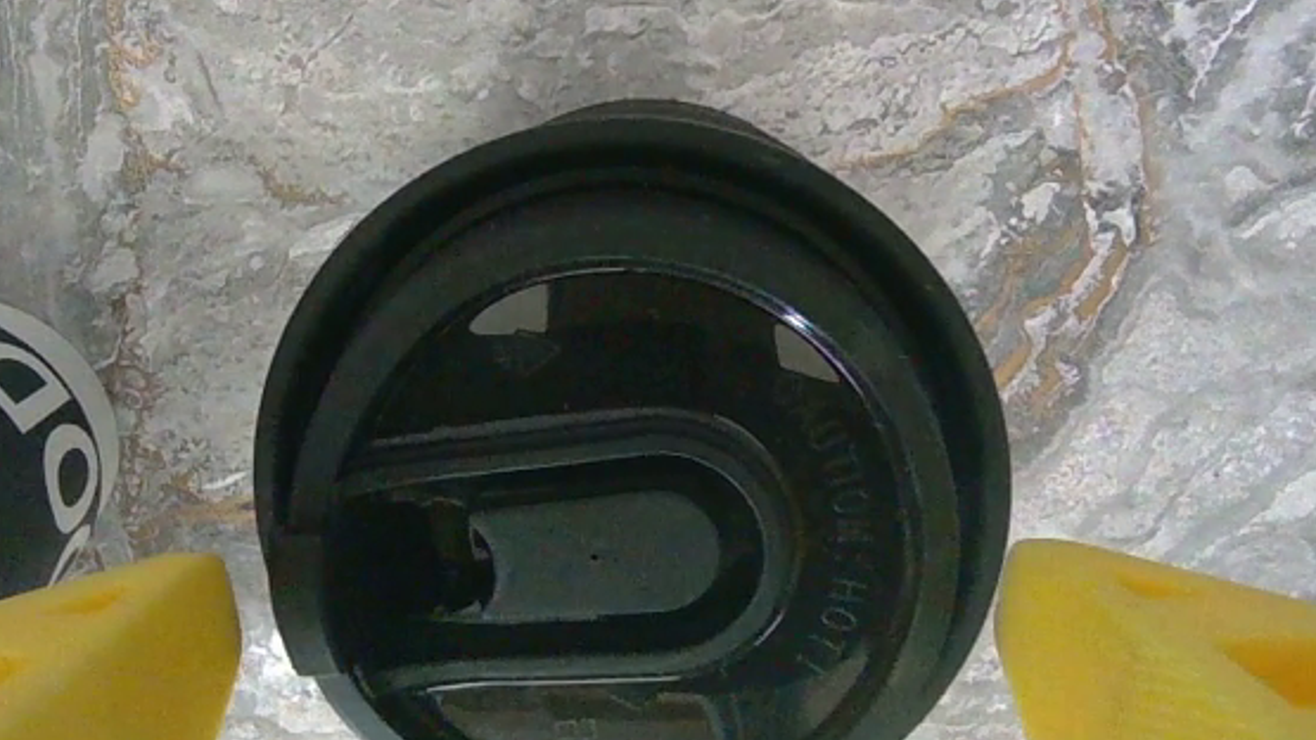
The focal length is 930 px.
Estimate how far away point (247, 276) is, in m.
0.186
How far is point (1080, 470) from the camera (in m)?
0.197
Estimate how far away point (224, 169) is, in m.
0.181
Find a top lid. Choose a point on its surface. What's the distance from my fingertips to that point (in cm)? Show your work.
Where the fingertips would meet: at (618, 591), depth ≈ 9.3 cm
Top lid: at (634, 475), depth ≈ 9.5 cm
Ahead = object depth − fingertip depth = 9.5 − 9.3 = 0.2 cm
Right of the fingertips ≈ 0.2 cm
Down from the fingertips ≈ -1.1 cm
Distance = √(ahead² + right² + down²) = √(0.2² + 0.2² + (-1.1)²) = 1.1 cm
